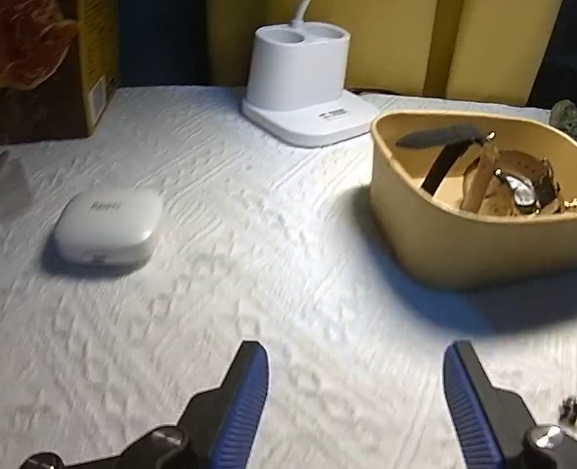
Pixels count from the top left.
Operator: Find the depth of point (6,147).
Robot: 30.7 cm
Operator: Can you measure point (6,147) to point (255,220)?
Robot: 23.0 cm
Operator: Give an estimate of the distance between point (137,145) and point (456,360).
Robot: 28.6 cm
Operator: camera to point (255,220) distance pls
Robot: 26.1 cm
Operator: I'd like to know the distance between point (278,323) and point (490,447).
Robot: 14.0 cm
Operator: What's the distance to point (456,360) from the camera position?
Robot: 10.3 cm
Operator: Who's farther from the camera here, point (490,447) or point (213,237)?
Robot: point (213,237)
